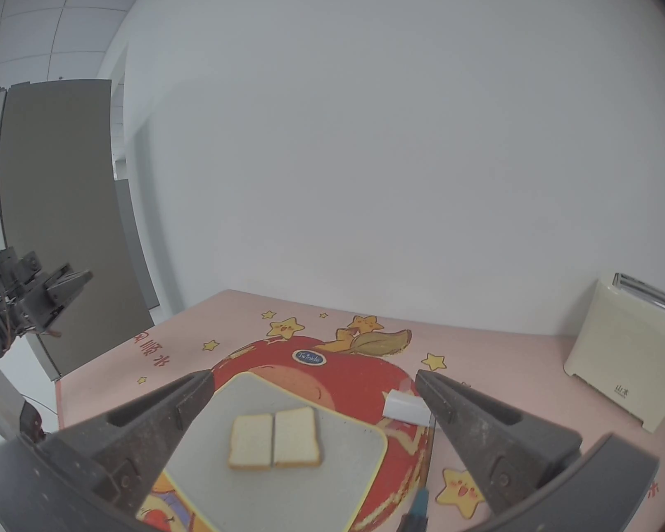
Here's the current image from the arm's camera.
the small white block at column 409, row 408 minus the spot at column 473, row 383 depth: -30 mm
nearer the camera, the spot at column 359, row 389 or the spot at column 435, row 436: the spot at column 435, row 436
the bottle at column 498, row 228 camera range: can't see any bottle
